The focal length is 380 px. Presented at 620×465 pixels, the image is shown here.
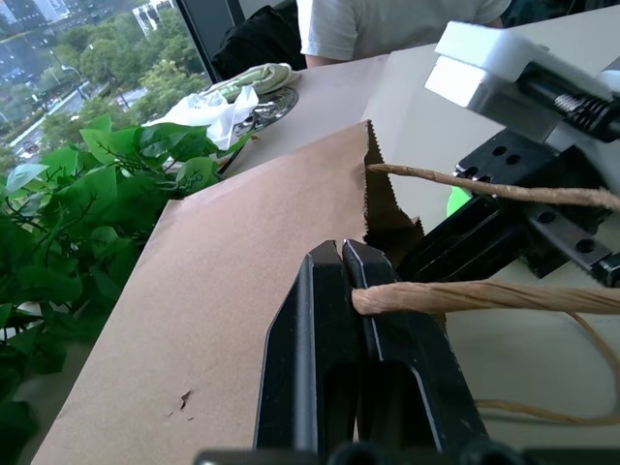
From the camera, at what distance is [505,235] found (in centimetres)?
15.3

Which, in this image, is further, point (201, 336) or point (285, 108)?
point (285, 108)

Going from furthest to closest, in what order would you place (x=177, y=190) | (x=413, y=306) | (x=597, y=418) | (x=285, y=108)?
(x=285, y=108) > (x=177, y=190) > (x=597, y=418) > (x=413, y=306)

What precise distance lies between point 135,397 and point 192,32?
3.306 feet

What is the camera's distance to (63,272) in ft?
1.077

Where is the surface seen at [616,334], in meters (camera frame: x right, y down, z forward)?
(0.152, 0.050, 0.187)

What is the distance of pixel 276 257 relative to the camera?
144mm

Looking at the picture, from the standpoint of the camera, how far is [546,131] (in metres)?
0.136

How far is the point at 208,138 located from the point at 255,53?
1.321ft

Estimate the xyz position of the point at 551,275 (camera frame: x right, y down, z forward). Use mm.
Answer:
(139, 24, 218)

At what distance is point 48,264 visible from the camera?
0.326 meters

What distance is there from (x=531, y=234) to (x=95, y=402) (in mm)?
180

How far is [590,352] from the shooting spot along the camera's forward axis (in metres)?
0.185

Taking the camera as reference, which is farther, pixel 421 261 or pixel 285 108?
pixel 285 108

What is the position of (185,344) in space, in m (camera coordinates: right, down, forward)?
(-0.047, 0.041, 0.142)

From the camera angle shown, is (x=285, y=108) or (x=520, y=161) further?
(x=285, y=108)

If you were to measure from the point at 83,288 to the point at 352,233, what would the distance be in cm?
29.8

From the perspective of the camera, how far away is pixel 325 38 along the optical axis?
0.759 m

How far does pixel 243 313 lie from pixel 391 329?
0.083m

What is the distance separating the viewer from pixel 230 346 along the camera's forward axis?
13.0cm

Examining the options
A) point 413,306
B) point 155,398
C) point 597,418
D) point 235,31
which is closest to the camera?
point 413,306

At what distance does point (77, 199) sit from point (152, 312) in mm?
240

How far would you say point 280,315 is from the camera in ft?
0.222
